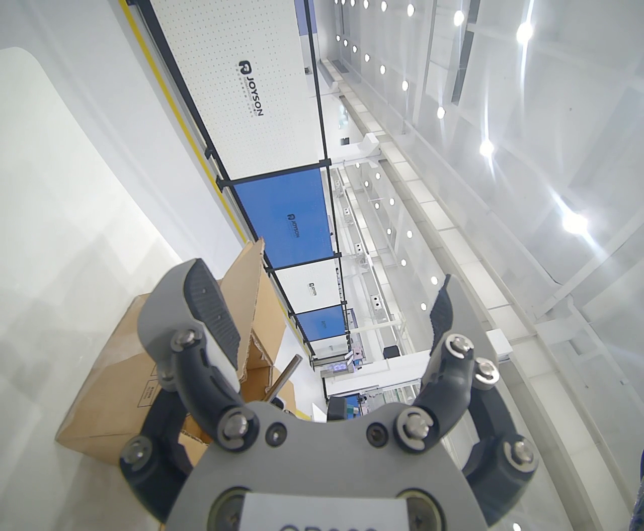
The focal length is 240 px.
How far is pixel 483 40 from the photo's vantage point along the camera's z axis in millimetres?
6267

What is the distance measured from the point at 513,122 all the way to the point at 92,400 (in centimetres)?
904.0

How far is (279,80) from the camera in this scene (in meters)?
1.866

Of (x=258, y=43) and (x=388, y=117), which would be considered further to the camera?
(x=388, y=117)

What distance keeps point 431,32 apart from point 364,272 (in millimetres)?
8724

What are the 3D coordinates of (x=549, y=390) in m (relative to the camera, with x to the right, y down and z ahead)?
(5.936, 3.391, 6.034)

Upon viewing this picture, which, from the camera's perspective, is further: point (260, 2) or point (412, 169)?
point (412, 169)

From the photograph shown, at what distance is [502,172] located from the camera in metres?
6.987

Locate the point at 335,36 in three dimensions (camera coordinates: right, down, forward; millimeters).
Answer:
(306, -10917, 10895)

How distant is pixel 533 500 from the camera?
18.779 feet

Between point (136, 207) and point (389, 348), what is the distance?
28.850ft

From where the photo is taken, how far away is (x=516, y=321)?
707.6cm

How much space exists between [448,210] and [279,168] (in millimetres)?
8363

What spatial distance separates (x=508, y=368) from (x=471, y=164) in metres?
6.603

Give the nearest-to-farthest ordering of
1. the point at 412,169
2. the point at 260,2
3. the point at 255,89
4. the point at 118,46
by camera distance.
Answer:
the point at 118,46, the point at 260,2, the point at 255,89, the point at 412,169

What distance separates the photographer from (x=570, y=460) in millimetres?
5066

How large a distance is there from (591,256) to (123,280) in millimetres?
8305

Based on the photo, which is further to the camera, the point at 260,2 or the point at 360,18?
the point at 360,18

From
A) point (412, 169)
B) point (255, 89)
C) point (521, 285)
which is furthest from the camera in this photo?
point (412, 169)

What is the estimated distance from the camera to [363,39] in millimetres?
10677

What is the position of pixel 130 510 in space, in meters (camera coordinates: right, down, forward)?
(-0.285, 0.351, 0.304)

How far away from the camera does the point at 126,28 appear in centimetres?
133.2

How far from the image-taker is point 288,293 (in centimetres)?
413.8
